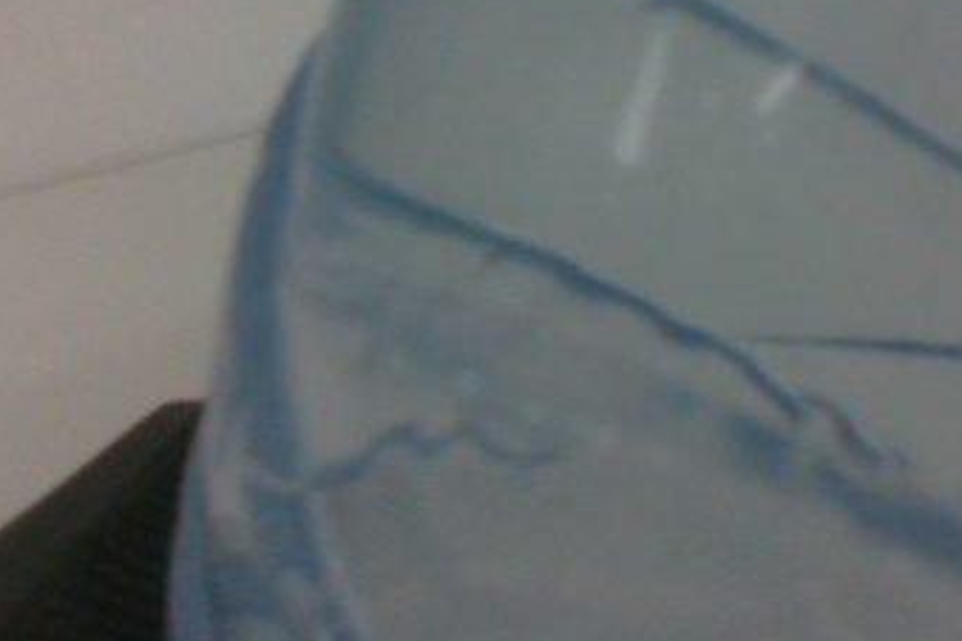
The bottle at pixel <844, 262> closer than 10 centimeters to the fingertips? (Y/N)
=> N
